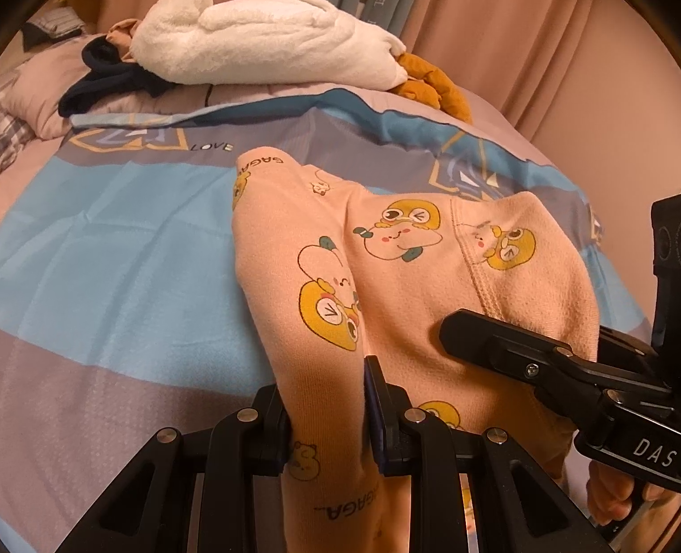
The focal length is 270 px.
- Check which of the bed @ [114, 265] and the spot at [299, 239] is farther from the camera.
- The bed @ [114, 265] is further.
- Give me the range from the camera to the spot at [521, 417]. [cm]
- Its depth is about 8.5 cm.
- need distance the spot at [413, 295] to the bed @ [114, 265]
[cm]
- Roughly 21.2 cm.
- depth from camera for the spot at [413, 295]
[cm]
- Approximately 11.7 cm.
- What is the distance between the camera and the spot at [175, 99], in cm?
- 32.5 cm or so.
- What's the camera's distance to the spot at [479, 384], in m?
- Its depth is about 0.097 m.
